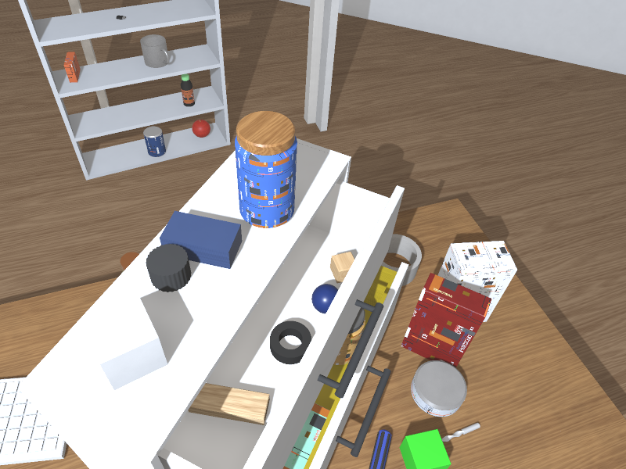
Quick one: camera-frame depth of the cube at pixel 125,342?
Its depth is about 460 mm.
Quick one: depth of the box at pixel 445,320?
Its depth is about 783 mm.
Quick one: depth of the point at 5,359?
Its depth is about 832 mm.
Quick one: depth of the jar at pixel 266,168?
Its depth is about 553 mm.
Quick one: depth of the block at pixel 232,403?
Its depth is about 617 mm.
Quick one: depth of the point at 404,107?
Its depth is about 2497 mm.
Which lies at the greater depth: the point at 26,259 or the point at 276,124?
The point at 26,259 is further.
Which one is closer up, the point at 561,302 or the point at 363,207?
The point at 363,207 is the nearer one.
